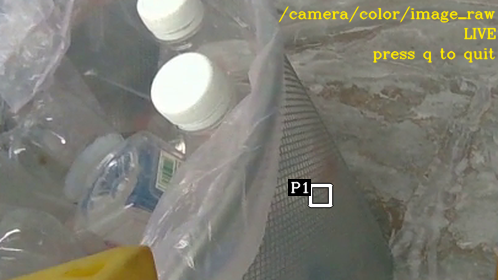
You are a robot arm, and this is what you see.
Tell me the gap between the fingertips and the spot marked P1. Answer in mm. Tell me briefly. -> approx 163 mm
